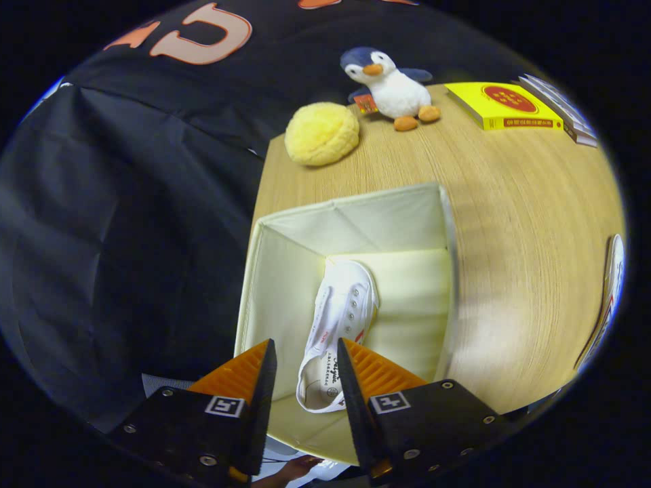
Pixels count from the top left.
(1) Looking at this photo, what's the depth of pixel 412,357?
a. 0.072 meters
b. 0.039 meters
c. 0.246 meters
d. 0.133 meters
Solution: c.
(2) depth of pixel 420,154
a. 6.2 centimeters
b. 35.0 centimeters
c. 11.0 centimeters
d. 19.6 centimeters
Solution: b.
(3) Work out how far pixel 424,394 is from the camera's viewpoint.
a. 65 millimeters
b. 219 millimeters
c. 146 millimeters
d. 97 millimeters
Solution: a.
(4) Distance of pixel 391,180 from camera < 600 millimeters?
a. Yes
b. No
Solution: a.
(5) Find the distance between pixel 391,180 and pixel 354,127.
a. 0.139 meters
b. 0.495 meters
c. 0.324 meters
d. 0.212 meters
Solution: a.
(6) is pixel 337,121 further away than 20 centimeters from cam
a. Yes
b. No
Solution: a.
